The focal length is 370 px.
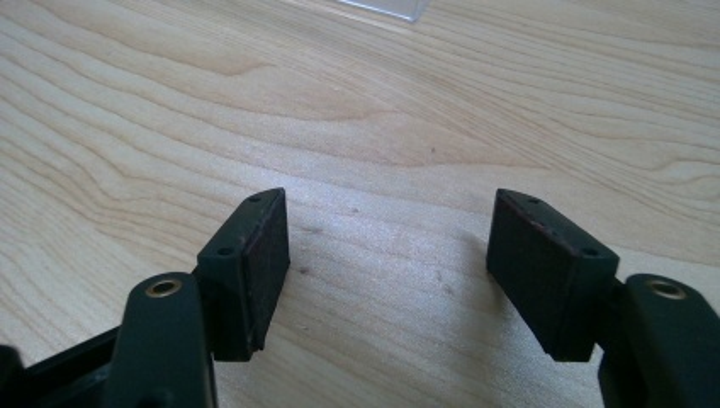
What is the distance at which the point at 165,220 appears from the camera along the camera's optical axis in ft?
0.370

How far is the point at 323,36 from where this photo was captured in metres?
0.154

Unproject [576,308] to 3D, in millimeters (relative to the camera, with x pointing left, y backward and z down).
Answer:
(-39, -65, 19)

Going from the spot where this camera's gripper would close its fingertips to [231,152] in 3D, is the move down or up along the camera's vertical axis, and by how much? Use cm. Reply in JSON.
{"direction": "up", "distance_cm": 2.1}

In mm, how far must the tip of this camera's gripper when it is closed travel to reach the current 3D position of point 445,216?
19

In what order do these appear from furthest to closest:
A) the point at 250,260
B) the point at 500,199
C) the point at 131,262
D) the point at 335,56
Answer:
the point at 335,56
the point at 131,262
the point at 500,199
the point at 250,260

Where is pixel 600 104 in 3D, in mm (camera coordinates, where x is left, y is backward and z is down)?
(-92, -137, -38)

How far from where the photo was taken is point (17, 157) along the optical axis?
12.5cm

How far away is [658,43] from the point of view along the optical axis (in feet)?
0.505

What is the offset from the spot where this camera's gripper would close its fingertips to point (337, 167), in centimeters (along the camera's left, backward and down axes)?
(1.5, -1.2, -1.6)

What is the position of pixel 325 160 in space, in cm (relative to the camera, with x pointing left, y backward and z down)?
(1.0, -12.3, -1.5)

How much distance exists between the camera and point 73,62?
0.147m

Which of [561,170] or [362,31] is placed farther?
[362,31]

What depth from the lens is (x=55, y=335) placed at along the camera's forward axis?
3.80 inches

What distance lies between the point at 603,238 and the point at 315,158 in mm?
94

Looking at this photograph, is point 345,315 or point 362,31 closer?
point 345,315

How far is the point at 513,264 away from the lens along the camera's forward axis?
8.0cm

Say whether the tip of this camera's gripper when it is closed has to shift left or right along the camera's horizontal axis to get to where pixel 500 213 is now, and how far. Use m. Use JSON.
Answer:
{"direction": "right", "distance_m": 0.025}

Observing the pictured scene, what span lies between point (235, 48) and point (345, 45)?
46 mm

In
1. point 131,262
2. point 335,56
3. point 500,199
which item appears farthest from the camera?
point 335,56

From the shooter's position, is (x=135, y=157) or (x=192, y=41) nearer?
(x=135, y=157)

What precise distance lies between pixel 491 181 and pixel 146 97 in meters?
0.129

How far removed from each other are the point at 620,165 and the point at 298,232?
110 millimetres

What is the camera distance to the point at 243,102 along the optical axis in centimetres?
13.6

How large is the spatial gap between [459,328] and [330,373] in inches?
1.40

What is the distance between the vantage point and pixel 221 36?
15.5 centimetres

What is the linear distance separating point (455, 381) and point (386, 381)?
0.017 meters
